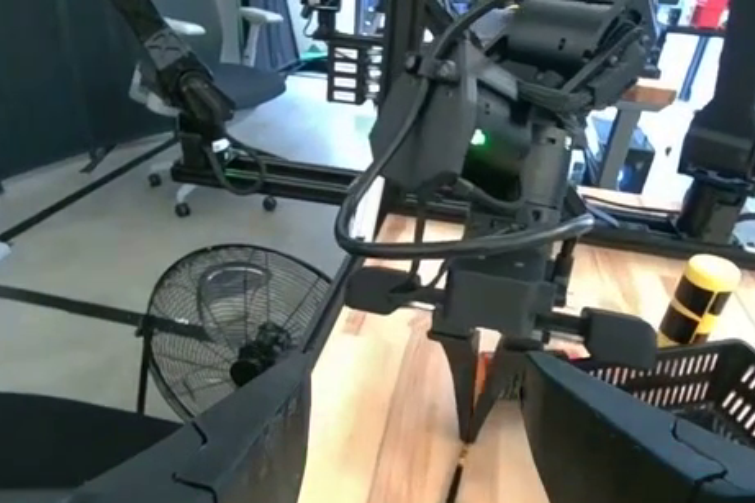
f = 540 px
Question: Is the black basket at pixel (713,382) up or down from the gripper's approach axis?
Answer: down

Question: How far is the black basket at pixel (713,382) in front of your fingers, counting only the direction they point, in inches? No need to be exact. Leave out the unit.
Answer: 9

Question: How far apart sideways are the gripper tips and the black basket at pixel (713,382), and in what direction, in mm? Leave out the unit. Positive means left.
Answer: -223

